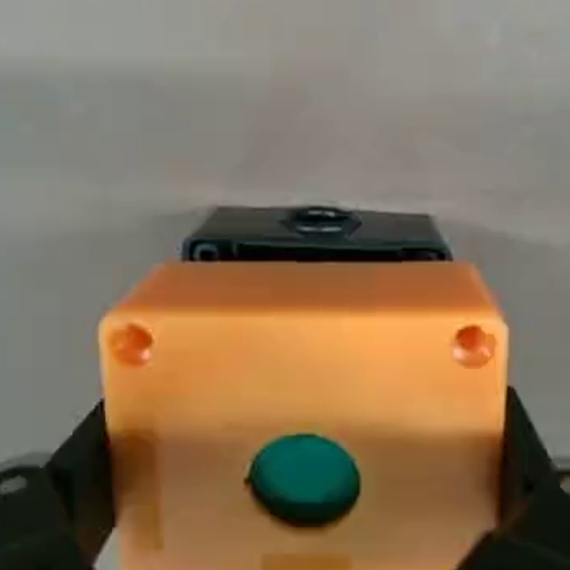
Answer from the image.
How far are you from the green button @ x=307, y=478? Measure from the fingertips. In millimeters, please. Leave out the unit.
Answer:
36
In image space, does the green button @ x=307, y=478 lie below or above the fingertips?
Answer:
below
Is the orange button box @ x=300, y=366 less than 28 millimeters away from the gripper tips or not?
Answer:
nope
